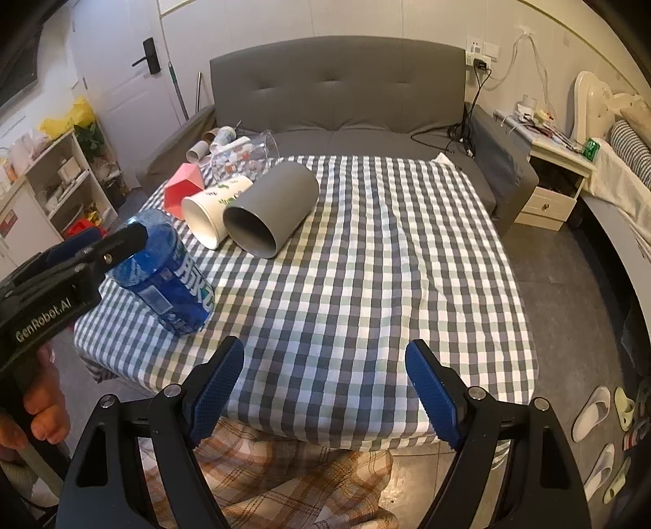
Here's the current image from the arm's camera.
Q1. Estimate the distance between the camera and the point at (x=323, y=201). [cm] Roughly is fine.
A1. Measured from the camera, the point at (x=323, y=201) is 32 centimetres away.

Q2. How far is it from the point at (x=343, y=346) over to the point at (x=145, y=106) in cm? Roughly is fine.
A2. Going straight from the point at (x=343, y=346) to the point at (x=145, y=106) covers 176 centimetres.

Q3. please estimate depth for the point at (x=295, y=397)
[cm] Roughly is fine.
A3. Relative to the camera, the point at (x=295, y=397) sits at a depth of 18 centimetres.

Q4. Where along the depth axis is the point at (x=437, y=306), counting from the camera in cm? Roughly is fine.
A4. The point at (x=437, y=306) is at a depth of 21 centimetres.

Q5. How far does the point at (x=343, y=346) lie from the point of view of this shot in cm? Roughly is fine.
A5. In camera coordinates, the point at (x=343, y=346) has a depth of 20 centimetres.

